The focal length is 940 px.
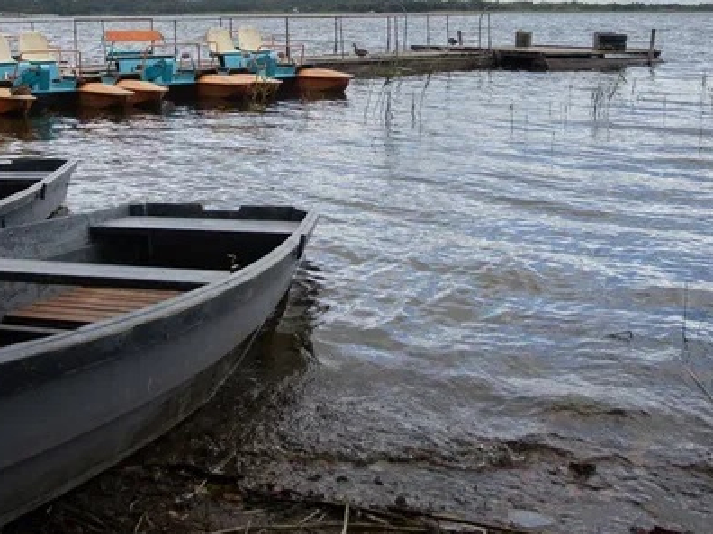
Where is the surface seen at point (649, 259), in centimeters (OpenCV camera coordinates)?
(283, -8, 904)

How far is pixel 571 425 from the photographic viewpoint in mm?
5518

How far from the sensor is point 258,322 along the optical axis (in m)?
5.91

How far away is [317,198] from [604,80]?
23.9 meters

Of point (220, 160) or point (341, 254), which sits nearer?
point (341, 254)

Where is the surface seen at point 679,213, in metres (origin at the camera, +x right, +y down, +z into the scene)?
(3.89, -0.66, 11.17)

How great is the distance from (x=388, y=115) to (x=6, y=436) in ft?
58.5

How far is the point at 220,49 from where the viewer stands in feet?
96.7

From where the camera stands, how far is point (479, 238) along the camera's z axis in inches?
393

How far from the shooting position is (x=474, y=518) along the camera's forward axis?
443 cm

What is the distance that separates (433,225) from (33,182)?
4423 mm

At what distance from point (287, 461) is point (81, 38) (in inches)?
2378

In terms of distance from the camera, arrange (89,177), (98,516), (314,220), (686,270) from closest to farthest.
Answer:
(98,516) < (314,220) < (686,270) < (89,177)

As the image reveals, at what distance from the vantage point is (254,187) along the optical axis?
13.5 meters

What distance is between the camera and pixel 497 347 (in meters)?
6.76

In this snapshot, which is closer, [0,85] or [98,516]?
[98,516]

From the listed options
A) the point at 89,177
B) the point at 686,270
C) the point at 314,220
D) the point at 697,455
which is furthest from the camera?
the point at 89,177

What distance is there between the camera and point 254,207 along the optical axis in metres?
7.17

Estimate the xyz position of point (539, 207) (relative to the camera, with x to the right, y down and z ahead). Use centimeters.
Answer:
(226, -75, 1153)

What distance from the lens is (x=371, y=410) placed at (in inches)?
224

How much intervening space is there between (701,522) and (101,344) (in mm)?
2836

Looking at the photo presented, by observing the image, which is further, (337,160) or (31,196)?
(337,160)

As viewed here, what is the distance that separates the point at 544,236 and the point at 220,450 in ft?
19.0
